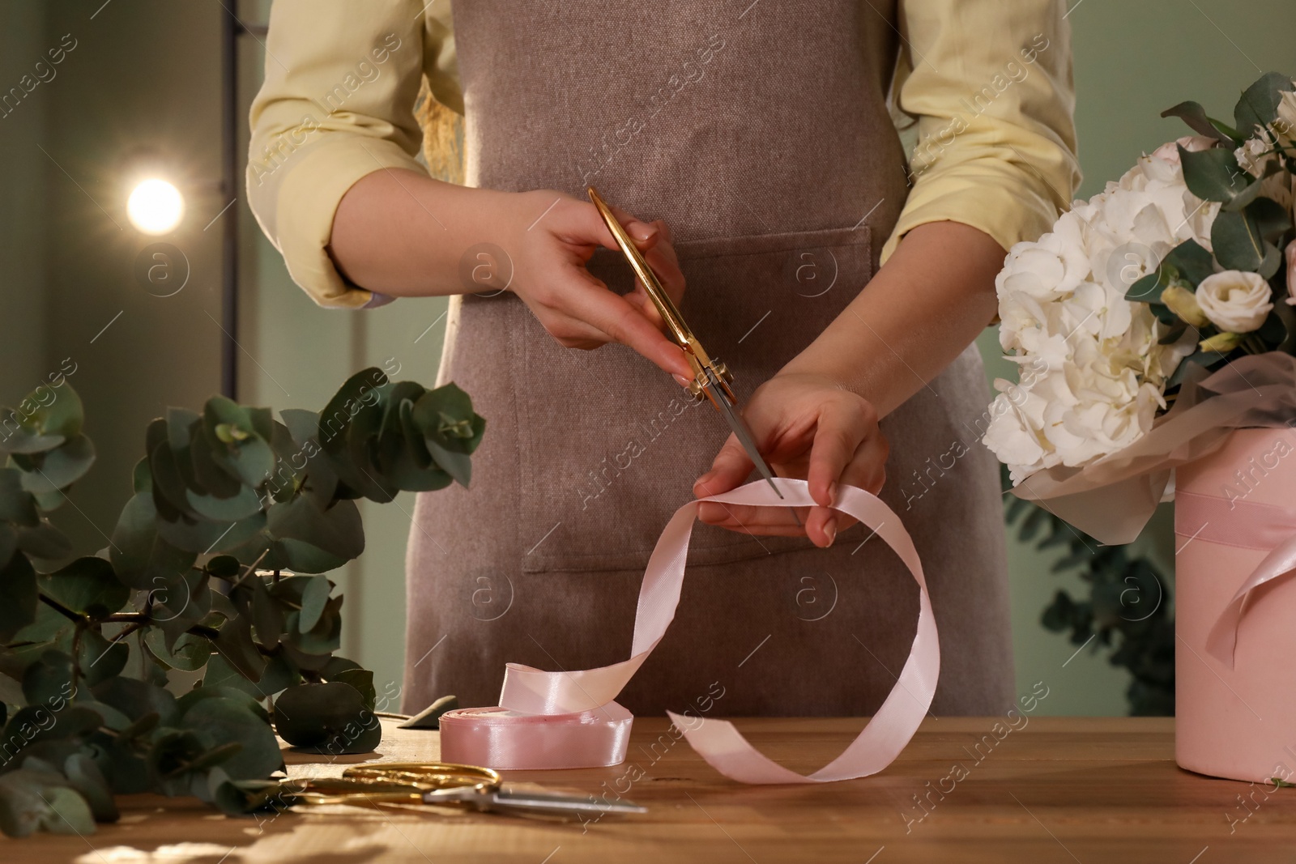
Question: Find the distance between the gold scissors @ 440,790 and the white hydrangea @ 1092,321. In m, please. Round it.
Answer: 0.37 m

Question: Find the distance between the spot at 792,694 and the pink satin ribbon @ 699,731. In m, please. Round it.
Answer: 0.40 m

Question: Find the distance between the spot at 1208,244 and the spot at 316,146. In m, please. Round it.
Answer: 0.66 m

Question: From where this photo was taken, how far away is the gold scissors @ 440,790? In m, please. Round it.
Answer: 0.78 m

Question: Guess how far the pink satin ribbon @ 699,731 is from the lens. In m, please. Round it.
Answer: 0.85 m

